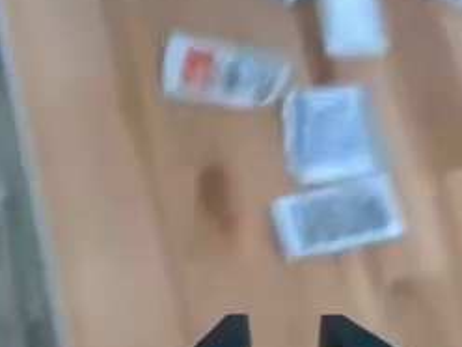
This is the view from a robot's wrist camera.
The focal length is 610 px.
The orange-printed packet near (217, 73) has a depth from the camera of 30.4 centimeters.
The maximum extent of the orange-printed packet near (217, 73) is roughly 6.1 centimeters.
